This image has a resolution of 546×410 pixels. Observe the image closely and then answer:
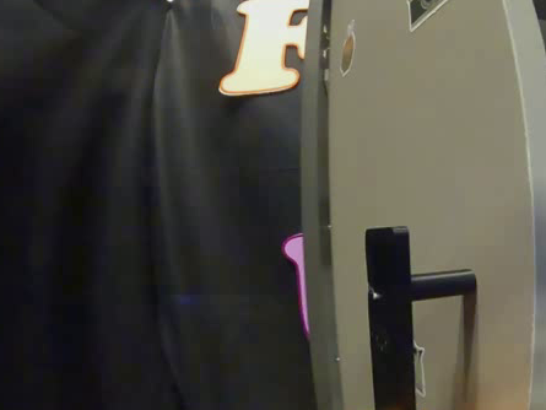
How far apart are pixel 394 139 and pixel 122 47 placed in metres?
0.772

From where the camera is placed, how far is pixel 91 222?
666mm

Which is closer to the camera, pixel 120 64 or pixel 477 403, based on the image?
pixel 477 403

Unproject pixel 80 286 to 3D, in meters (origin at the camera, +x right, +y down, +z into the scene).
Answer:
(-0.341, 0.141, 0.606)

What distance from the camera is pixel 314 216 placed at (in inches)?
12.90

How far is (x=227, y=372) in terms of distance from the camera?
2.660 ft

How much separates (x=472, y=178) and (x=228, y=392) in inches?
33.86

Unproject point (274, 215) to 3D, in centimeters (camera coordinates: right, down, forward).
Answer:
(0.2, 2.4, 81.3)

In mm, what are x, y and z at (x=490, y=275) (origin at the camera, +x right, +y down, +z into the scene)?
(73, 27, 116)

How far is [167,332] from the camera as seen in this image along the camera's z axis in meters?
0.834

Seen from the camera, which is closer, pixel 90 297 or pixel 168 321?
pixel 90 297

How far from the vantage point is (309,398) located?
2.549 ft

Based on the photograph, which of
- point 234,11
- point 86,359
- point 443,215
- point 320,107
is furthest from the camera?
point 234,11

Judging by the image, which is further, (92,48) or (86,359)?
(92,48)

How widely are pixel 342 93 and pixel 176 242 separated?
636 mm

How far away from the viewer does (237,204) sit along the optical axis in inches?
32.64

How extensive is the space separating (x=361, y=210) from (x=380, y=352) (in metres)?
0.152

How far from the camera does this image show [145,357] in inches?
29.65

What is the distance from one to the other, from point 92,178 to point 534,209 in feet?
2.360

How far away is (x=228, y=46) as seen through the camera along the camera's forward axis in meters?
0.885

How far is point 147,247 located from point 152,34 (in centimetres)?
58.7

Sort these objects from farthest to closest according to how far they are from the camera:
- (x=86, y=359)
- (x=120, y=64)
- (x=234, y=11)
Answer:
1. (x=234, y=11)
2. (x=120, y=64)
3. (x=86, y=359)

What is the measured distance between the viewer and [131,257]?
792 millimetres
